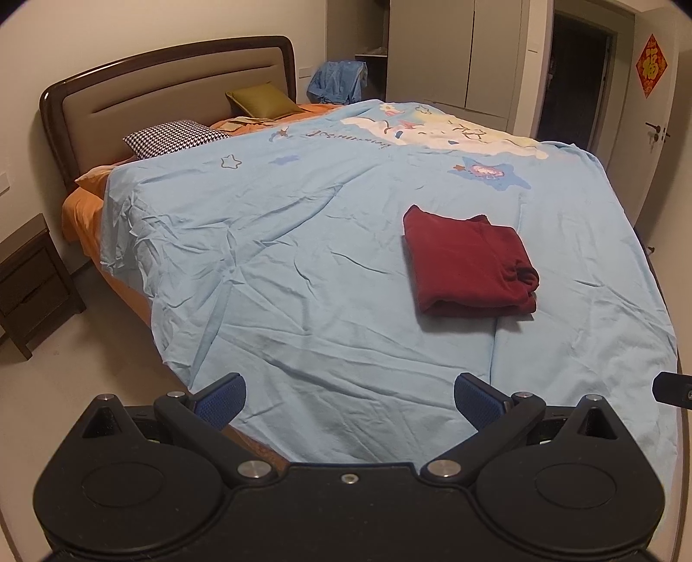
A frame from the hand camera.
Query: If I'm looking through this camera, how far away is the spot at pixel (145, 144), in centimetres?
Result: around 116.2 centimetres
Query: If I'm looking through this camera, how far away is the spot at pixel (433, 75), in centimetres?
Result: around 245.2 centimetres
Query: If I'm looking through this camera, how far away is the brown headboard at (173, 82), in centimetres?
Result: around 132.4 centimetres
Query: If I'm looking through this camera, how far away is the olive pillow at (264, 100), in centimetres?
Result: around 174.4 centimetres
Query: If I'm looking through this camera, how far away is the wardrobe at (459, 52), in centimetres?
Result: around 218.1 centimetres
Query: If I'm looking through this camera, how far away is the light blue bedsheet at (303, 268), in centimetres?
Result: around 57.0 centimetres
